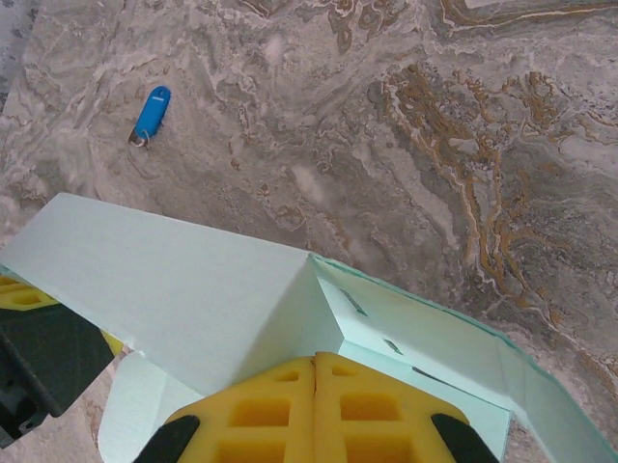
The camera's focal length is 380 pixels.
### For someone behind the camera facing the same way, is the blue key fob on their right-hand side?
No.

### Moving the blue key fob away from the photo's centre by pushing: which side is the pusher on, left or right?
Right.

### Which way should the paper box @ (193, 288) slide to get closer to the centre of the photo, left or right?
Right.

